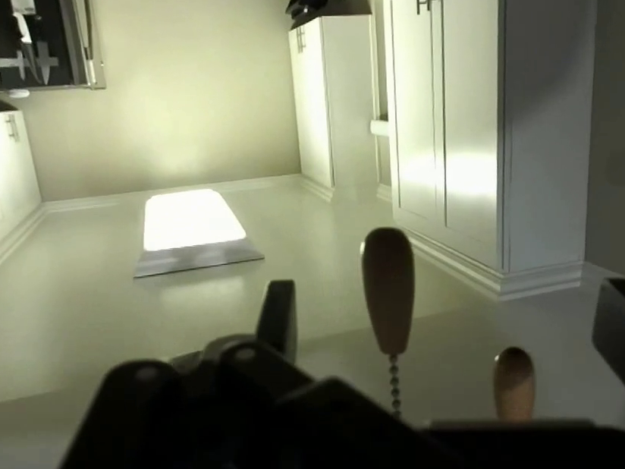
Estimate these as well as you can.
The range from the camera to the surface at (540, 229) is 187.4 cm.
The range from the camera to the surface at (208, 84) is 409.6 cm.
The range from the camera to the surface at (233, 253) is 251.1 cm.
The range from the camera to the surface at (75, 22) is 362.0 cm.
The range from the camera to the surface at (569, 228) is 189.1 cm.
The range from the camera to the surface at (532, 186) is 183.9 cm.
